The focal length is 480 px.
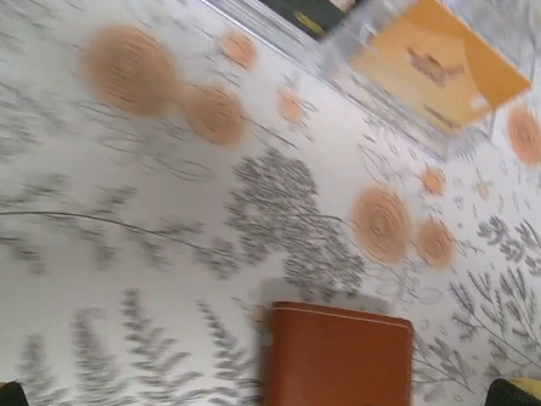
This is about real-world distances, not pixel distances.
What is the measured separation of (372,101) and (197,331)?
6.44 inches

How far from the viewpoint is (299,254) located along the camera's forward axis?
223 mm

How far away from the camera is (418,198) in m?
0.28

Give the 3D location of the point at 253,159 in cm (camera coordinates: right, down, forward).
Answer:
(-0.8, -2.0, 22.2)

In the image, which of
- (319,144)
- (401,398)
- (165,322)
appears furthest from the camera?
(319,144)

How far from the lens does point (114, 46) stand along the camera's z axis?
19.8cm

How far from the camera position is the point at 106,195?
7.11 inches

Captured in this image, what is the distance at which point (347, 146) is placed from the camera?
0.842 feet

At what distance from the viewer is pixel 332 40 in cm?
26.3

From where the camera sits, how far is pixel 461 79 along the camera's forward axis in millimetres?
267

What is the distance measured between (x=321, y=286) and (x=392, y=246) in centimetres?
5.4

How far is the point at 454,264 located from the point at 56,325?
219mm

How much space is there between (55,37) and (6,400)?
149 millimetres

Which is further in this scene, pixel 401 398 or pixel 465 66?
pixel 465 66

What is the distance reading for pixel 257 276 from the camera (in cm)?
20.7

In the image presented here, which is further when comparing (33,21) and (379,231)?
(379,231)

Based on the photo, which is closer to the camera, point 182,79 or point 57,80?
point 57,80

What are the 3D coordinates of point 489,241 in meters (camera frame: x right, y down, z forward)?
(0.138, 0.024, 0.304)

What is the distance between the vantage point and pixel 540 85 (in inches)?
15.22

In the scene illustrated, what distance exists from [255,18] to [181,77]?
0.06 m

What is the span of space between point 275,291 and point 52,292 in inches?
3.67

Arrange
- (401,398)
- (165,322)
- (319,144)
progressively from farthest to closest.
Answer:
(319,144), (401,398), (165,322)

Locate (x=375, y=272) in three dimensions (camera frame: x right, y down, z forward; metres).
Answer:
(0.054, 0.036, 0.246)
